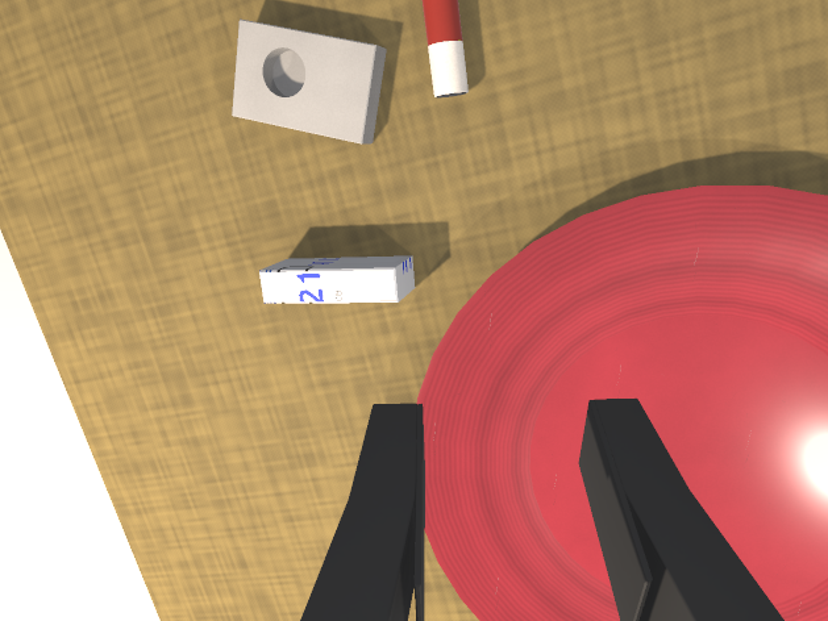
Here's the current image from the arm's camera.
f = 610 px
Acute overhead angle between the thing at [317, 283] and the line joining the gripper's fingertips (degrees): 3
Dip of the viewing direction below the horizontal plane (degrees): 67
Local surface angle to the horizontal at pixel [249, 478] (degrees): 0
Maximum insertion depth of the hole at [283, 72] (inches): 0.4
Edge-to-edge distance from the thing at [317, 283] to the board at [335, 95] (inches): 2.0
